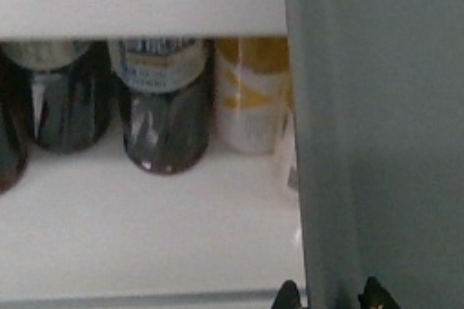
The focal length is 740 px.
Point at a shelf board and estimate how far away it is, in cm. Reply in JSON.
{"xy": [100, 239], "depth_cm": 51.0}
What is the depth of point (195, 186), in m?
0.538
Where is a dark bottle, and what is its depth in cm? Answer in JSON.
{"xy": [166, 102], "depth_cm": 47.5}
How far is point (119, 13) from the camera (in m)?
0.250
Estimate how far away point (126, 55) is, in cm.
44.8
